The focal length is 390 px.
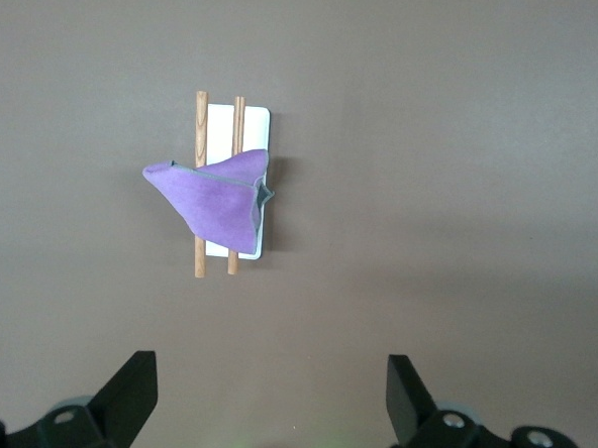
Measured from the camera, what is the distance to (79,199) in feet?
2.13

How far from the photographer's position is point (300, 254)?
641 millimetres

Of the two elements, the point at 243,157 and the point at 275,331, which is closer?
the point at 243,157

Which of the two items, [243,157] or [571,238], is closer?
[243,157]

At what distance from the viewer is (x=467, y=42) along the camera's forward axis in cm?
57.7

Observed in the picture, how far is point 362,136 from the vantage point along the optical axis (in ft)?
1.99

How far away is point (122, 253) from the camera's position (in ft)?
2.16

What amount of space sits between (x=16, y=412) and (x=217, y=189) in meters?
0.62

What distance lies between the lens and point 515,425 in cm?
66.1

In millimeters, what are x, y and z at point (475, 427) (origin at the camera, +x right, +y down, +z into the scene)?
(46, 54, 102)

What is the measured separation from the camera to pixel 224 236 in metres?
0.51

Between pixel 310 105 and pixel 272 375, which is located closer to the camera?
pixel 310 105

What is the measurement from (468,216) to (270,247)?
31.9cm

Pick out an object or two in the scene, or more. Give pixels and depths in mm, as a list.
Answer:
- towel [214, 199]: 500 mm
- rack [238, 128]: 517 mm

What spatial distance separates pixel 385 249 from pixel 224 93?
354 mm

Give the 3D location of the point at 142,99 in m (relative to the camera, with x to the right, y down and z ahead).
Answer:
(-0.247, -0.197, 0.618)

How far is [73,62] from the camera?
615 mm

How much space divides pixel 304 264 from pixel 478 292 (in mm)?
285
